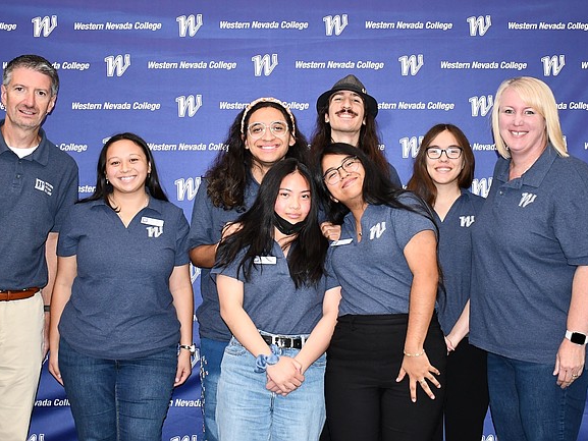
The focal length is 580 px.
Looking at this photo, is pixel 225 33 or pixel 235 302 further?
pixel 225 33

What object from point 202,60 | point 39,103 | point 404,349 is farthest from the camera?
point 202,60

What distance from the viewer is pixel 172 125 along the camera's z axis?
3377mm

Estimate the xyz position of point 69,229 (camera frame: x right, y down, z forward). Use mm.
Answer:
(-920, 38, 2344)

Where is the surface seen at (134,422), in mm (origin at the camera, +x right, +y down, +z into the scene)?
(-620, 782, 2223)

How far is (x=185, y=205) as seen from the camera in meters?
3.43

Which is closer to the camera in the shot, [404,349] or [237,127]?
[404,349]

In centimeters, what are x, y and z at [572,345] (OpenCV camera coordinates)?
(94, 42, 198)

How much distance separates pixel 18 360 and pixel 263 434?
1.23 metres

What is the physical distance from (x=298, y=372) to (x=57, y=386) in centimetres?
206

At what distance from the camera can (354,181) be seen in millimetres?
2073

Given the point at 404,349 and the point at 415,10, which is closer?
the point at 404,349

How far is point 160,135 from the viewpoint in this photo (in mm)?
3380

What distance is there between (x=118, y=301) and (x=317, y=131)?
4.14 feet

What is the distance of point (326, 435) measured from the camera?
2.39 m

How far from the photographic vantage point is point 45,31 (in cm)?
334

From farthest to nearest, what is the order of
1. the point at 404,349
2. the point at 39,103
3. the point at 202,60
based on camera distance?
the point at 202,60 > the point at 39,103 > the point at 404,349

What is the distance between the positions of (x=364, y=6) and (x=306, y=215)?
1.90m

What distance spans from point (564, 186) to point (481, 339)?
646 mm

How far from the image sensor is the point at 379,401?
1.94 metres

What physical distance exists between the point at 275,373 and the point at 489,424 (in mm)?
2087

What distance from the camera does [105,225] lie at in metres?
2.30

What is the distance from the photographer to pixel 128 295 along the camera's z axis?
223 centimetres
